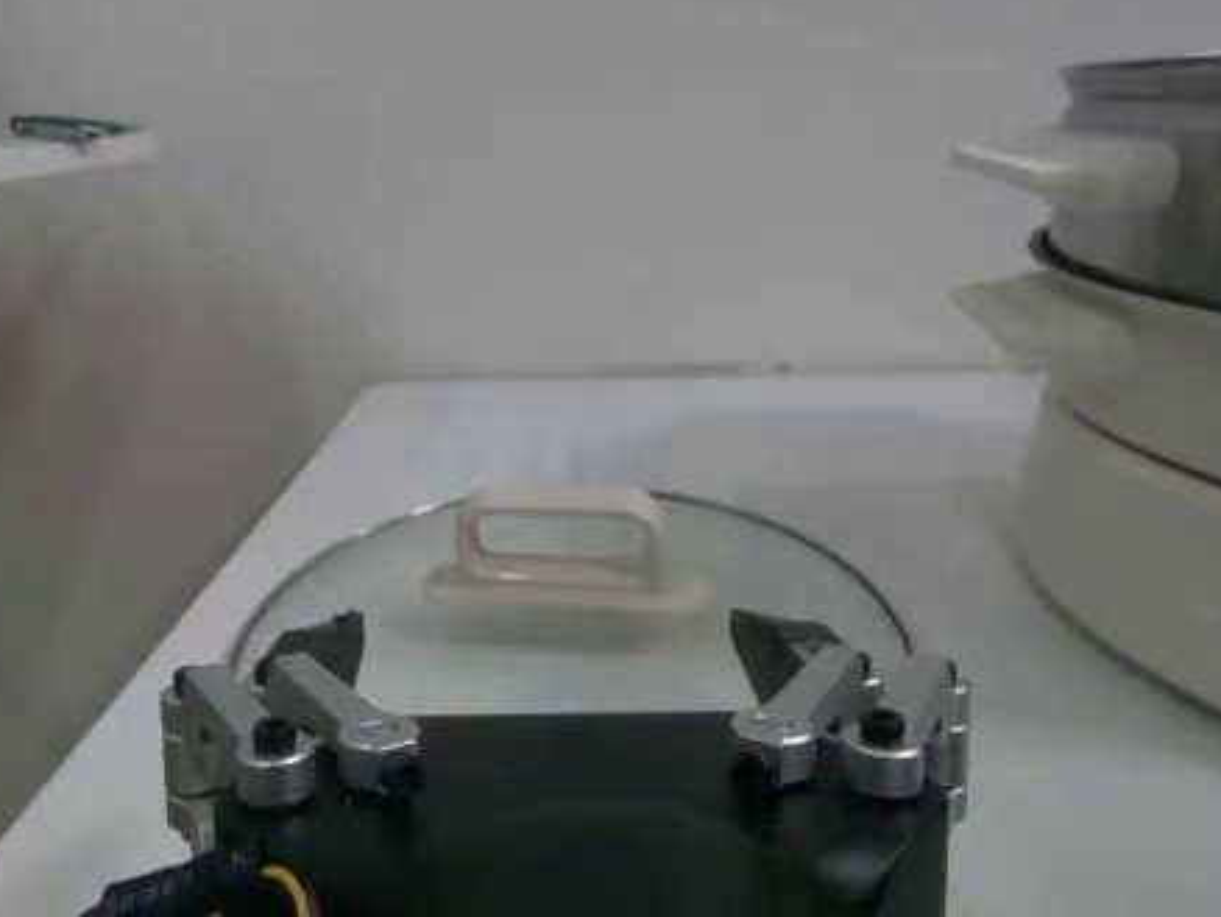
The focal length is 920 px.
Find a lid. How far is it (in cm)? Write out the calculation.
Location: (570, 636)
Edges: (269, 602), (882, 602)
Size in the image = 882 − 269 = 613 px
Actual size ≈ 28.2 cm
Distance from the camera = focal length × actual size / size in the image = 920 × 28.2 / 613 = 42.3 cm
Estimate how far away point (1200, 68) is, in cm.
28.1
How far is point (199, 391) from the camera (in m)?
0.78
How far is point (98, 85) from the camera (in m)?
0.70
